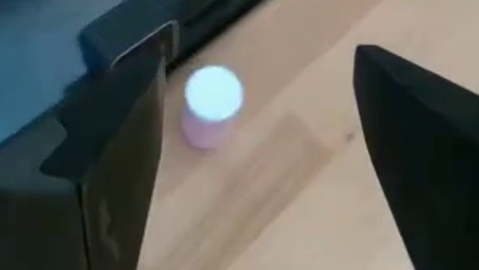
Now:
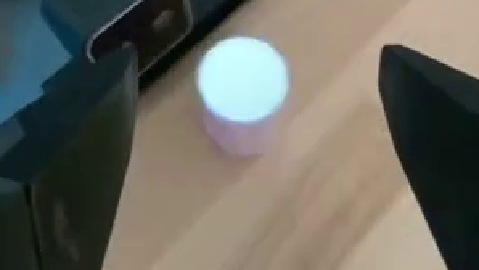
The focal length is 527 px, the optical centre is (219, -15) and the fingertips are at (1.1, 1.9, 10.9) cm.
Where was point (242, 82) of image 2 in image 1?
[210, 94]
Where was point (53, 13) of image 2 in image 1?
[87, 40]
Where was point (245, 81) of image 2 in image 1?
[211, 93]
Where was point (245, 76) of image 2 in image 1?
[211, 90]
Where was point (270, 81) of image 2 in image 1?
[230, 95]
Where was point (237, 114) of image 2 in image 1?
[208, 115]
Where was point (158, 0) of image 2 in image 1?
[159, 37]
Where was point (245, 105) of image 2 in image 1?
[210, 110]
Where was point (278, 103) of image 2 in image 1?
[234, 112]
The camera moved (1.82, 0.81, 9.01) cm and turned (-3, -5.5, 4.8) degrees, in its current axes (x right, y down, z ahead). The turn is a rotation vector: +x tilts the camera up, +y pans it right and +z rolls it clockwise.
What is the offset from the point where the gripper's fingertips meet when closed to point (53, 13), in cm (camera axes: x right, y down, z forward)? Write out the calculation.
In image 1: (87, 40)
Lens distortion: small
Corrected for the turn = (87, 40) rotated by (3, 5.5, -4.8) degrees = (144, 20)
Disparity in x = 144 - 53 = 91 px
Pixels from centre = 144 - 219 = -75 px
Depth = (focal length · move right - pixels from centre · move ahead) / disparity = (527 · 1.82 - (-75) · 9.01) / 91 = (959.14 - (-675.75)) / 91 = 1634.89 / 91 = 18.0 cm
Right of the camera = (x - centre x) · depth / focal length = (53 - 219) · 18.0 / 527 = -5.7 cm
Down from the camera = (y - centre y) · depth / focal length = (13 - (-15)) · 18.0 / 527 = 1.0 cm
From the fingertips = (right, down, depth) - fingertips = (-5.7, 1.0, 18.0) - (1.1, 1.9, 10.9) = (-6.8, -0.9, 7.1) cm
Between the fingers? no
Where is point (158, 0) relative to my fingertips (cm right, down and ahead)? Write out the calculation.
In image 1: (159, 37)
Lens distortion: small
Corrected for the turn = (159, 37) rotated by (3, 5.5, -4.8) degrees = (213, 12)
Disparity in x = 213 - 158 = 55 px
Pixels from centre = 213 - 219 = -6 px
Depth = (focal length · move right - pixels from centre · move ahead) / disparity = (527 · 1.82 - (-6) · 9.01) / 55 = (959.14 - (-54.06)) / 55 = 1013.2 / 55 = 18.4 cm
Right of the camera = (x - centre x) · depth / focal length = (158 - 219) · 18.4 / 527 = -2.1 cm
Down from the camera = (y - centre y) · depth / focal length = (0 - (-15)) · 18.4 / 527 = 0.5 cm
From the fingertips = (right, down, depth) - fingertips = (-2.1, 0.5, 18.4) - (1.1, 1.9, 10.9) = (-3.2, -1.4, 7.5) cm
Between the fingers? no
